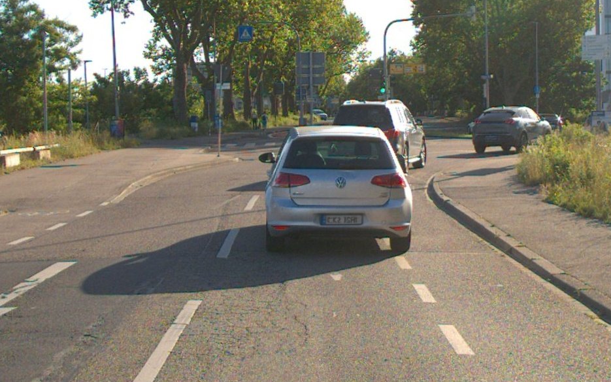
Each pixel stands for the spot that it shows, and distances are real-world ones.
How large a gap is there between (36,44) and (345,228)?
36616mm

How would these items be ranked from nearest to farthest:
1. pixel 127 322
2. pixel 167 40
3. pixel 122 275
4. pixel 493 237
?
pixel 127 322, pixel 122 275, pixel 493 237, pixel 167 40

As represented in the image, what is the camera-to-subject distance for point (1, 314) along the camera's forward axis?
877 centimetres

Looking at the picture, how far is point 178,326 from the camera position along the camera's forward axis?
26.3 ft

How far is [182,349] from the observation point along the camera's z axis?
717 cm

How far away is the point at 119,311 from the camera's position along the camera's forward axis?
8767 mm

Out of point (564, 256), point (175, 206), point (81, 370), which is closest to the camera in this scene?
point (81, 370)

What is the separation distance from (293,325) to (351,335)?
2.16 ft

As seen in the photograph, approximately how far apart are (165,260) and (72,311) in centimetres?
332

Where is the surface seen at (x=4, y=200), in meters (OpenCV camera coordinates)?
(-6.07, 0.17, 21.50)

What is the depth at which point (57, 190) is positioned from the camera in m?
22.9

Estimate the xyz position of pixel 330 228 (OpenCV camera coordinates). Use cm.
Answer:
(28, 39, 1174)

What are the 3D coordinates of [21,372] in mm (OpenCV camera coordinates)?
(-1731, 1050, 6565)

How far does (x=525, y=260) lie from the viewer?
39.8 feet

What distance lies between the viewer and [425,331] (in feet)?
25.8

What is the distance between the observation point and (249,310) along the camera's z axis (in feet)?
28.8

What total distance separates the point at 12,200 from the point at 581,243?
505 inches

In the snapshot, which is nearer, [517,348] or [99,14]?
[517,348]

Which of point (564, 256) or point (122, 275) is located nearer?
point (122, 275)

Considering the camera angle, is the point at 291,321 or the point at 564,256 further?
the point at 564,256

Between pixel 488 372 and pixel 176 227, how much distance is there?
9247 mm

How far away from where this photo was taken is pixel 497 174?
23952 mm

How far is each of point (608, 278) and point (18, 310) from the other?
547 centimetres
